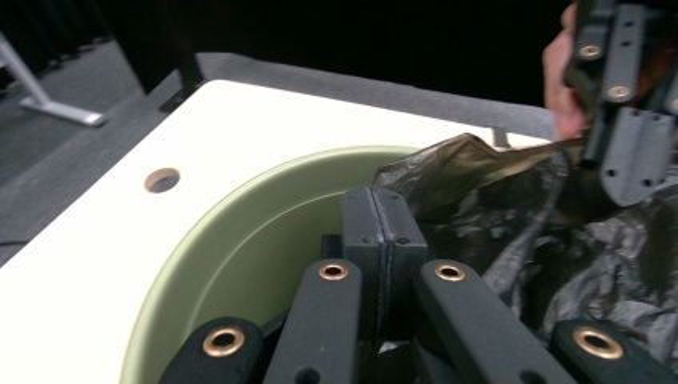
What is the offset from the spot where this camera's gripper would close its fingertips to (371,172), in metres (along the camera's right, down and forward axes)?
(0.011, -0.020, 0.104)

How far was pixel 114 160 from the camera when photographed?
4.885ft

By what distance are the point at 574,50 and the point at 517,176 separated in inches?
2.59

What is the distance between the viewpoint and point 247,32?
5.015 ft

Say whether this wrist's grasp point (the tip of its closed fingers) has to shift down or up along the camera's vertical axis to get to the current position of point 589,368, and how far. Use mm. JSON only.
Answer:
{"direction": "down", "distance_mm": 19}

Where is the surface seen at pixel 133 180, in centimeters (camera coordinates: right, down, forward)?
(-28.4, -1.7, 47.7)

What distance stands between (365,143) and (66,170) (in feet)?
5.00

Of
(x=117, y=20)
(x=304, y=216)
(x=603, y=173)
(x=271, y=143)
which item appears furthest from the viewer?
(x=117, y=20)

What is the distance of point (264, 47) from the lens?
1.56 m

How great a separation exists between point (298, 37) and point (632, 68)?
147.2cm

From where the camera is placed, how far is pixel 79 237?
41.5cm

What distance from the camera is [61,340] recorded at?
335 millimetres

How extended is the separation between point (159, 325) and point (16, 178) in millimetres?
1808

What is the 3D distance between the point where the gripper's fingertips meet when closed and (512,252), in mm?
51

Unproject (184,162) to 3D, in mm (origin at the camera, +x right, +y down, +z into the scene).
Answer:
(-222, -43, 497)

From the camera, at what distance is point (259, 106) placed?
1.916ft

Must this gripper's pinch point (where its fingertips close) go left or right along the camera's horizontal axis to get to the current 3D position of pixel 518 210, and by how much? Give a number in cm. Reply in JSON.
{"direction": "right", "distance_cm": 5.9}

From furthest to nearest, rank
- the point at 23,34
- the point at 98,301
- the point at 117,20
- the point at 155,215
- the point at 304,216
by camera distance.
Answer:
the point at 23,34
the point at 117,20
the point at 155,215
the point at 98,301
the point at 304,216

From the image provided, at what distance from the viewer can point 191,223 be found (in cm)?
42.5

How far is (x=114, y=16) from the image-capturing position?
1.29 m

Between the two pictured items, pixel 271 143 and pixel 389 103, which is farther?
pixel 389 103

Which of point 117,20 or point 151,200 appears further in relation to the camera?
point 117,20

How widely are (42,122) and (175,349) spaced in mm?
2107

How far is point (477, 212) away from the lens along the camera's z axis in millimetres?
134

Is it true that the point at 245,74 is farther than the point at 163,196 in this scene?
Yes

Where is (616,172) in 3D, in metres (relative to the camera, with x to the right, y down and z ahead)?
(0.105, -0.008, 0.130)

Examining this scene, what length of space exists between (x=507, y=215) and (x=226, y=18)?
1.67m
